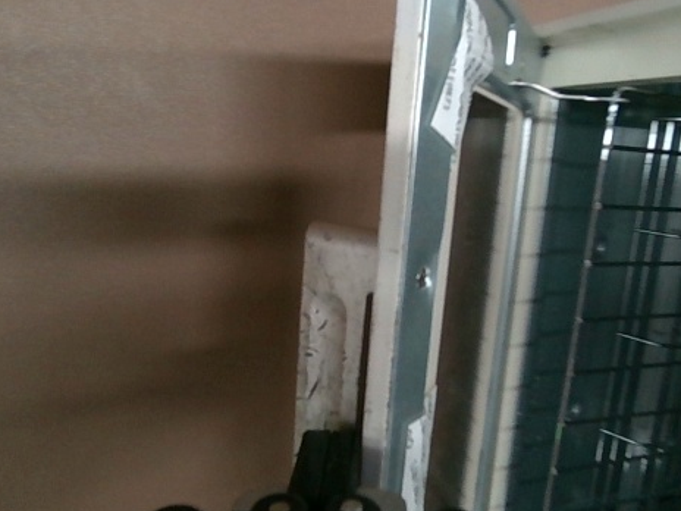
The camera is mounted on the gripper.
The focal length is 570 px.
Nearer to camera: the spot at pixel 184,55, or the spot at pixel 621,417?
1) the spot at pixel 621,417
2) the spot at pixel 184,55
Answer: 2
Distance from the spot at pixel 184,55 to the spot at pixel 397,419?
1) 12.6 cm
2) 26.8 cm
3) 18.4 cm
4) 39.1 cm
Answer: 3
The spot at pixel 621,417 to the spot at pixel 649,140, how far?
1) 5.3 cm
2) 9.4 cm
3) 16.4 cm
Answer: 3
